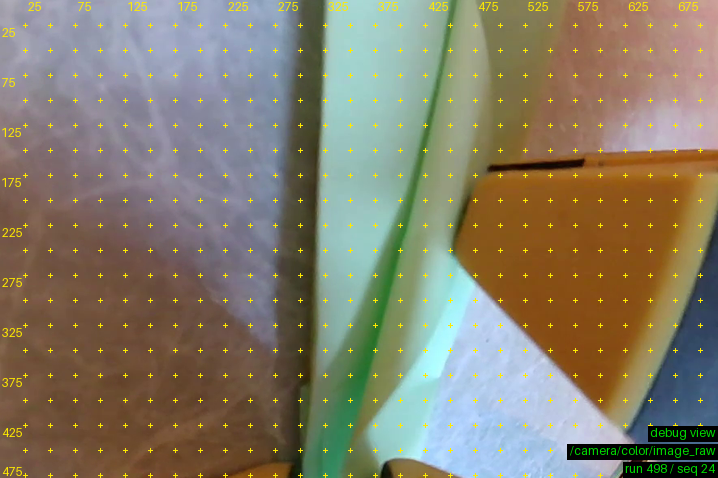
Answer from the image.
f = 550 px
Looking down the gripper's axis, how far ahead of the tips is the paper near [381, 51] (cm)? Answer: 1.9 cm
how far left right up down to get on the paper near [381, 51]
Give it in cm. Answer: right by 1.5 cm, up by 6.6 cm
